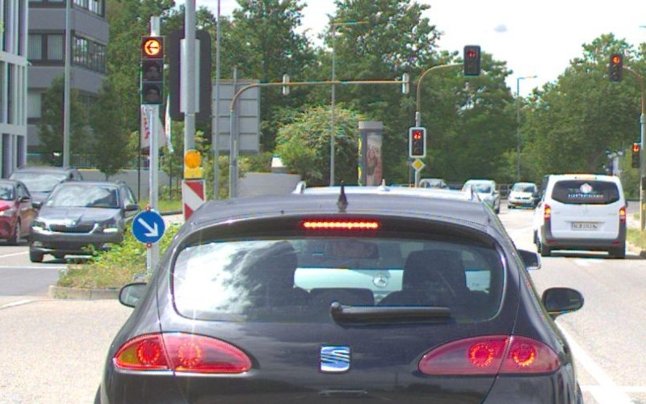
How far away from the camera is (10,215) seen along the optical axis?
59781 millimetres

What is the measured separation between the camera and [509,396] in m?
9.18

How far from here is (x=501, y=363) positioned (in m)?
9.27

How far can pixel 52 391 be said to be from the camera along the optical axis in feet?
64.6

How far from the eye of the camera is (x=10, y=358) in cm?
2320

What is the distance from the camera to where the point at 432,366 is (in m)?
9.18

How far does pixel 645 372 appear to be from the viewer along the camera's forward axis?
73.2ft
